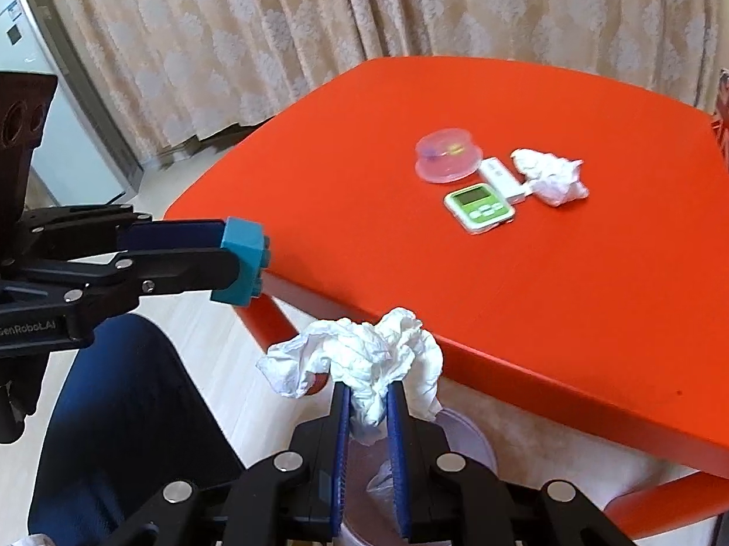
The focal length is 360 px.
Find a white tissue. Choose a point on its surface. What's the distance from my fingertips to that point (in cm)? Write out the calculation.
Where the fingertips would meet: at (368, 404), depth ≈ 12.9 cm
White tissue: at (366, 357), depth ≈ 11.6 cm
Ahead = object depth − fingertip depth = 11.6 − 12.9 = -1.3 cm
Right of the fingertips ≈ -0.1 cm
Down from the fingertips ≈ -1.9 cm
Distance = √(ahead² + right² + down²) = √((-1.3)² + (-0.1)² + (-1.9)²) = 2.3 cm
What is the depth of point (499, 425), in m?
0.593
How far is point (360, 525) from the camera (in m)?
0.417
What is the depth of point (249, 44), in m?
1.115
